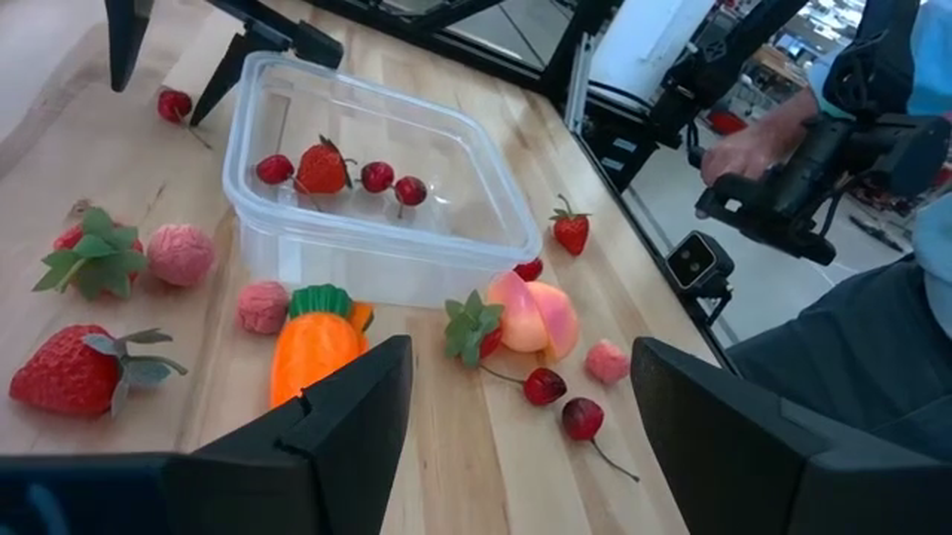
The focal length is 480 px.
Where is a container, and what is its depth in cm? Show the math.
Pixel: (414, 259)
Opposite edges: (225, 157), (534, 224)
Span in pixels = √((534 - 225)² + (224 - 157)²) = 316 px
Real span ≈ 16.8 cm
Distance from the camera = focal length × real span / span in pixels = 480 × 16.8 / 316 = 25.5 cm
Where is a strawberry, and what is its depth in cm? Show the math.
Pixel: (75, 379)
Opposite edges: (98, 326), (98, 413)
Span in pixels = 413 - 326 = 87 px
Real span ≈ 3.1 cm
Distance from the camera = focal length × real span / span in pixels = 480 × 3.1 / 87 = 17.1 cm
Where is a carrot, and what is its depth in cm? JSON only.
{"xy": [322, 341], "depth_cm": 20.5}
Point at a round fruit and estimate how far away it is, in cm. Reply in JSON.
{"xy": [378, 171], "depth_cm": 34.8}
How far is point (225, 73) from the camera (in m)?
0.318
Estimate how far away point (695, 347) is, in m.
0.401
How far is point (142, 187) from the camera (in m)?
0.271
